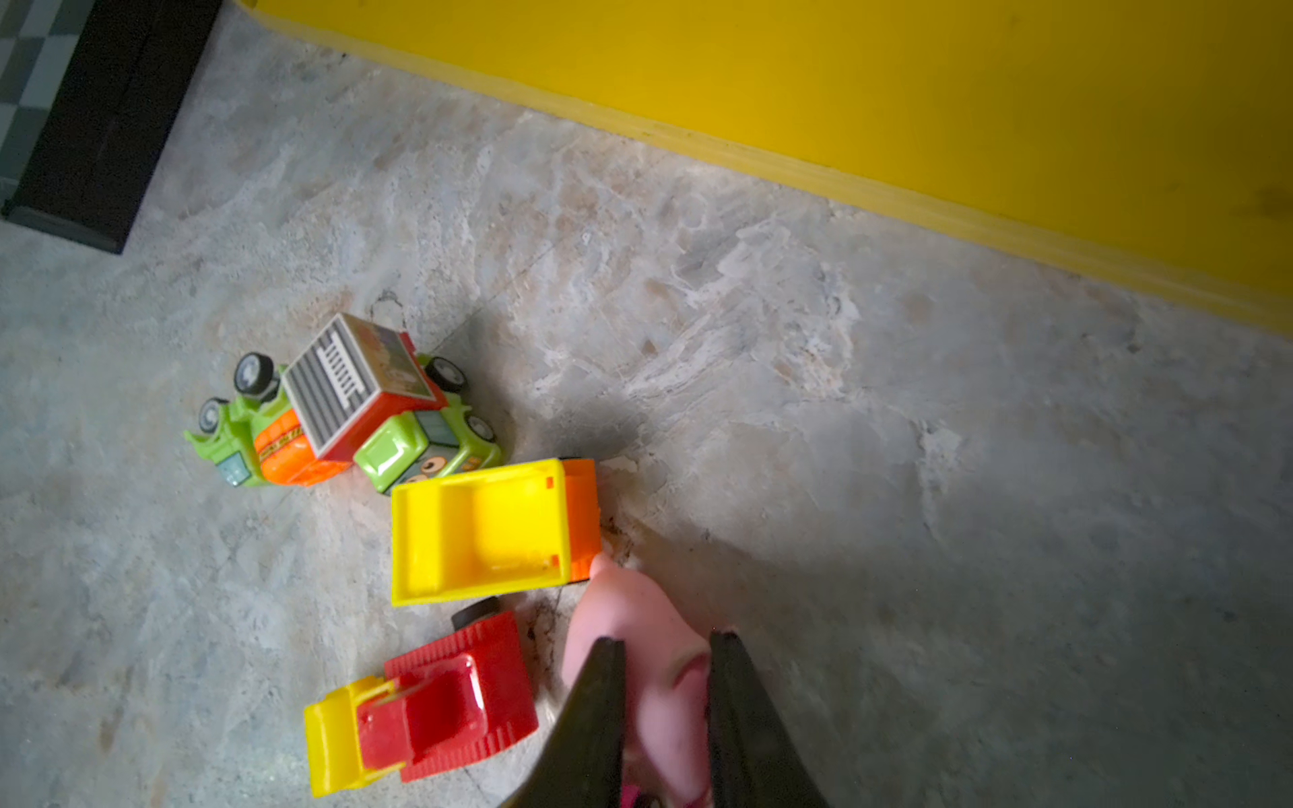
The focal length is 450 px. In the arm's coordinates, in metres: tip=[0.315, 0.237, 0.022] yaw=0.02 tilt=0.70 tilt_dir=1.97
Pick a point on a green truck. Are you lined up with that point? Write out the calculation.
Green truck: pixel (349, 392)
Going straight down, the gripper lands at: (660, 657)
Offset right in the image ≈ -0.079 m
Offset up in the image ≈ 0.054 m
Image right, in the arm's axes = (cos(yaw), sin(yaw)) = (cos(0.02), sin(0.02)) = (1.000, 0.020)
Image up, in the arm's axes = (-sin(yaw), cos(yaw)) = (-0.020, 1.000)
Move = offset right × image right + offset up × image up = -0.079 × (1.000, 0.020) + 0.054 × (-0.020, 1.000) = (-0.080, 0.052) m
Goal = tip + move = (0.315, 0.237) + (-0.080, 0.052) = (0.235, 0.289) m
Length of the move = √((-0.080)² + 0.052²) = 0.095 m
Lined up (within 0.02 m)? 0.095 ≥ 0.02, so no
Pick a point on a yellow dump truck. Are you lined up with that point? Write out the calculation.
Yellow dump truck: pixel (489, 532)
Going straight down, the gripper lands at: (660, 657)
Offset right in the image ≈ -0.042 m
Offset up in the image ≈ 0.022 m
Image right, in the arm's axes = (cos(yaw), sin(yaw)) = (cos(0.02), sin(0.02)) = (1.000, 0.020)
Image up, in the arm's axes = (-sin(yaw), cos(yaw)) = (-0.020, 1.000)
Move = offset right × image right + offset up × image up = -0.042 × (1.000, 0.020) + 0.022 × (-0.020, 1.000) = (-0.042, 0.021) m
Goal = tip + move = (0.315, 0.237) + (-0.042, 0.021) = (0.273, 0.258) m
Length of the move = √((-0.042)² + 0.021²) = 0.047 m
Lined up (within 0.02 m)? 0.047 ≥ 0.02, so no
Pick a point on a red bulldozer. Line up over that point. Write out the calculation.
Red bulldozer: pixel (435, 706)
Going straight down, the gripper lands at: (660, 657)
Offset right in the image ≈ -0.050 m
Offset up in the image ≈ -0.013 m
Image right, in the arm's axes = (cos(yaw), sin(yaw)) = (cos(0.02), sin(0.02)) = (1.000, 0.020)
Image up, in the arm's axes = (-sin(yaw), cos(yaw)) = (-0.020, 1.000)
Move = offset right × image right + offset up × image up = -0.050 × (1.000, 0.020) + (-0.013) × (-0.020, 1.000) = (-0.050, -0.014) m
Goal = tip + move = (0.315, 0.237) + (-0.050, -0.014) = (0.265, 0.223) m
Length of the move = √((-0.050)² + (-0.014)²) = 0.052 m
Lined up to begin with (within 0.02 m)? 0.052 ≥ 0.02, so no
